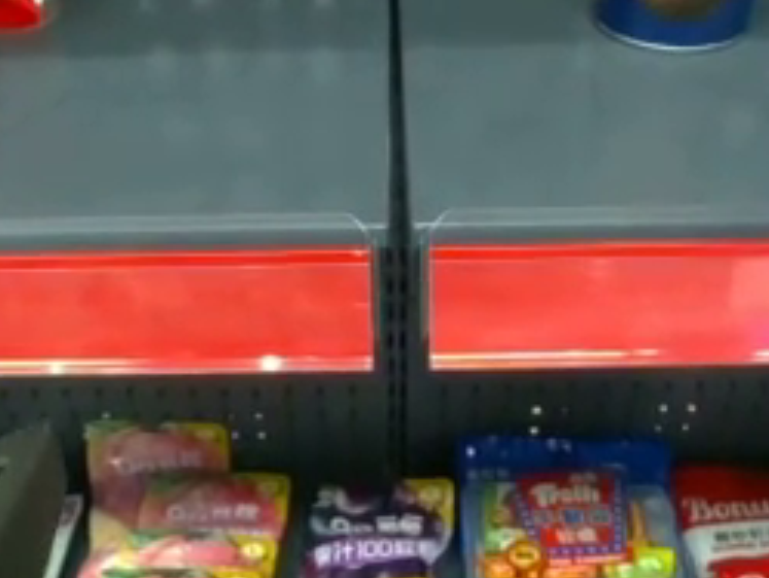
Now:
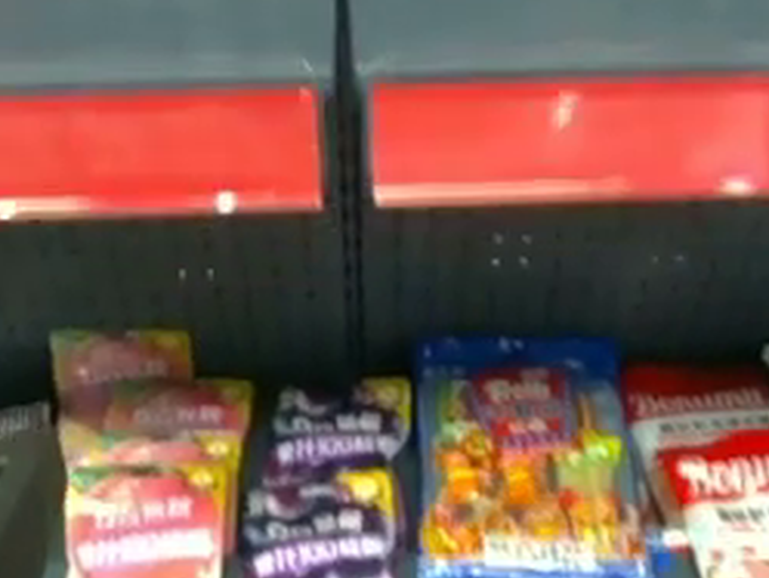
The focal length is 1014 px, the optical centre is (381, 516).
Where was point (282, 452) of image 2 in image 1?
[319, 555]
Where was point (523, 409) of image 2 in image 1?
[571, 516]
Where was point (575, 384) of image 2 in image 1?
[626, 489]
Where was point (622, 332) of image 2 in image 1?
[674, 431]
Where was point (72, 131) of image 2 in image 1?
[108, 289]
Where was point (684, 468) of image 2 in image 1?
out of view
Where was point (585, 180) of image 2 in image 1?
[659, 347]
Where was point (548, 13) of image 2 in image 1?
[620, 162]
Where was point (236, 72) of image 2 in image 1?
[284, 230]
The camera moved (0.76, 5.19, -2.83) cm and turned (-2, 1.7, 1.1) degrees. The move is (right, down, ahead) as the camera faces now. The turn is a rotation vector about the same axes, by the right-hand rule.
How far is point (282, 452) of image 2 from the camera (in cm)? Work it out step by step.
Match in image 1: (319, 555)
Lens distortion: small
With the camera's turn undone = (319, 555) rotated by (2, -1.7, -1.1) degrees = (289, 521)
Shift in y = 521 - 452 = 69 px
Pixels from centre = 521 - 516 = 5 px
Depth = (focal length * move down - pixels from centre * move ahead) / shift = (1014 * 5.19 - 5 * (-2.83)) / 69 = (5262.66 - (-14.15)) / 69 = 5276.81 / 69 = 76.5 cm
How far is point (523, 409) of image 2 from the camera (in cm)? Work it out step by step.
Match in image 1: (571, 516)
Lens distortion: small
With the camera's turn undone = (571, 516) rotated by (2, -1.7, -1.1) degrees = (540, 477)
Shift in y = 477 - 409 = 68 px
Pixels from centre = 477 - 516 = -39 px
Depth = (focal length * move down - pixels from centre * move ahead) / shift = (1014 * 5.19 - (-39) * (-2.83)) / 68 = (5262.66 - 110.37) / 68 = 5152.29 / 68 = 75.8 cm
